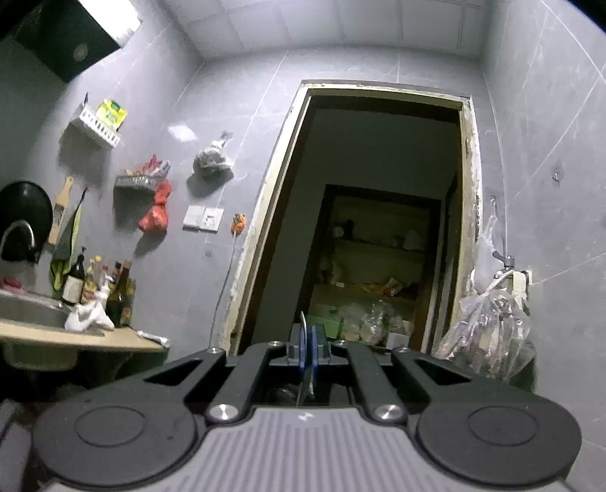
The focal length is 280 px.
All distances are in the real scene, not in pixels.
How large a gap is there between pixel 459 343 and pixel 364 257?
1687 millimetres

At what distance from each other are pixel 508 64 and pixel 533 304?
85.0cm

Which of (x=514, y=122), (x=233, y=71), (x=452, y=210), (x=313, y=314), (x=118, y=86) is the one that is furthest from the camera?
(x=313, y=314)

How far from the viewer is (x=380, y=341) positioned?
6.363 ft

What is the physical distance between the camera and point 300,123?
1.134 meters

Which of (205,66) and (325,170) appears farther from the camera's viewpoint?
(325,170)

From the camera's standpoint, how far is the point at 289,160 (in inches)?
43.14

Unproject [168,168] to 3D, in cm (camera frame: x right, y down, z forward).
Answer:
(-64.9, -43.5, 114.8)

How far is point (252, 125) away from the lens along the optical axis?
1104 millimetres

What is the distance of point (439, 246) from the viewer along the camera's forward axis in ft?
6.268

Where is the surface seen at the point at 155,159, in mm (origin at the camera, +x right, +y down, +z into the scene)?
(-700, -471, 1099)

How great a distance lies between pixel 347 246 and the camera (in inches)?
86.67

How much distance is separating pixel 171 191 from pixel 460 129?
127.1 cm

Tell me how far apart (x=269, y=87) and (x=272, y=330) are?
1.622m

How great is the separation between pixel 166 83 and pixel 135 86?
237 mm

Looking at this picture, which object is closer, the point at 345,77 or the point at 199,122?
the point at 345,77

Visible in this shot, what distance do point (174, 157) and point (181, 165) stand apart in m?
0.087

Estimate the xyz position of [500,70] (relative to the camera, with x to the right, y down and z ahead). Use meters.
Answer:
(0.756, -0.748, 0.701)

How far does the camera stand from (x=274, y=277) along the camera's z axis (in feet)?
7.113

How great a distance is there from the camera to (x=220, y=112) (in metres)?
1.184

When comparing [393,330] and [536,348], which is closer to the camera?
[536,348]

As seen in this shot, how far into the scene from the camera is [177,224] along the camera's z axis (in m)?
1.054

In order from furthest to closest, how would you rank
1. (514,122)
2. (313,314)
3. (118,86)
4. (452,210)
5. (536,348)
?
(313,314), (452,210), (118,86), (514,122), (536,348)
